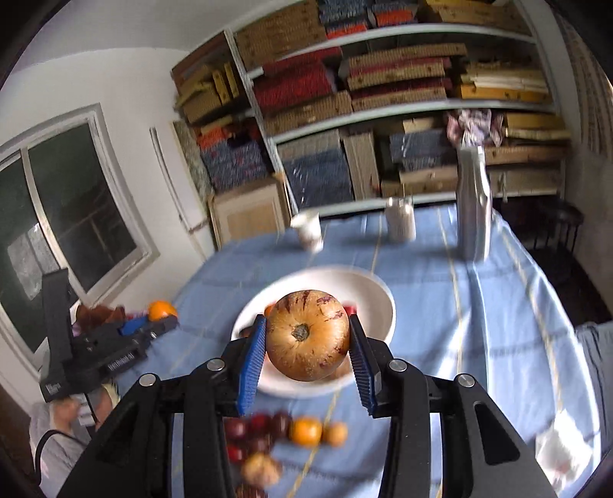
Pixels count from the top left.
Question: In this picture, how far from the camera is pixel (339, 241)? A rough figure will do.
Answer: 0.6 m

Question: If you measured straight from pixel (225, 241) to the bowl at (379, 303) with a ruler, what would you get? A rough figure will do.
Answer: 1.5 m

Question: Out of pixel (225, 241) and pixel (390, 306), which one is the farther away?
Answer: pixel (225, 241)

